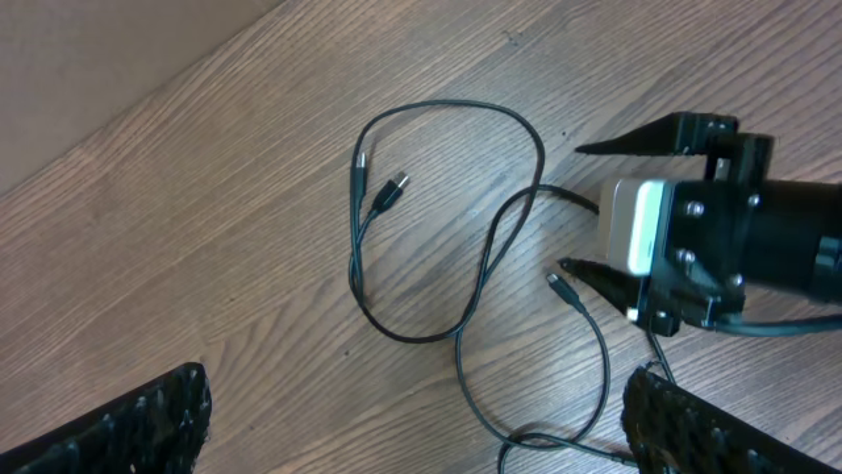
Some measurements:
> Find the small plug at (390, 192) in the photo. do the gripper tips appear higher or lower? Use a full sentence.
In the photo, the gripper tips appear lower than the small plug at (390, 192).
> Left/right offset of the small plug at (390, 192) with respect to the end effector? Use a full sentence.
Lining my fingers up with the small plug at (390, 192) takes a sideways move of 2.8 cm to the left.
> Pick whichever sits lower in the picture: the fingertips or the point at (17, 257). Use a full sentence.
The fingertips are lower in the picture.
